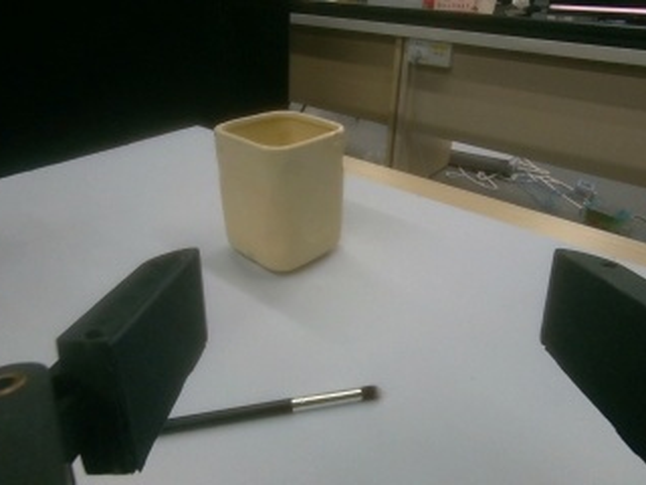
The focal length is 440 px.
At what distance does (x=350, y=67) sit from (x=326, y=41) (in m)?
0.149

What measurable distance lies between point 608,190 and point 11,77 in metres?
2.056

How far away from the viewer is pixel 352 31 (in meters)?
1.736

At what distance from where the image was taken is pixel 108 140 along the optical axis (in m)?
0.848

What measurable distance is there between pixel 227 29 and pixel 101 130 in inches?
16.51

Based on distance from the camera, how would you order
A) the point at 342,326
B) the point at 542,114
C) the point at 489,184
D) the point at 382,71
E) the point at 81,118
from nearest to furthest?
the point at 342,326 → the point at 81,118 → the point at 542,114 → the point at 382,71 → the point at 489,184

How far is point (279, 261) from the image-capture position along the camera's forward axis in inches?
13.73

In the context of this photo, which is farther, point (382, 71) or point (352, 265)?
point (382, 71)

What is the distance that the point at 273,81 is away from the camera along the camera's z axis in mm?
1283

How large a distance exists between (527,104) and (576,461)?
1507 millimetres

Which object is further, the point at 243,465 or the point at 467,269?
the point at 467,269

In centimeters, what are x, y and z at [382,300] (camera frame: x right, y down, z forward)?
(4.6, 4.4, 33.5)

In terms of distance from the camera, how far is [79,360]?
0.180 feet

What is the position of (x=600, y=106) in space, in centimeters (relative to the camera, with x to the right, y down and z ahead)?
(86.7, -42.6, 134.2)

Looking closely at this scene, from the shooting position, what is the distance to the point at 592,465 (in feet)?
0.726

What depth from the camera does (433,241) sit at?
1.345ft

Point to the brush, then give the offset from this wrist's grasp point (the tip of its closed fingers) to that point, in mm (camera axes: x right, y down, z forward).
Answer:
[279, 407], offset (-36, 87, 136)

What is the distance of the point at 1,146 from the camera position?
27.32 inches
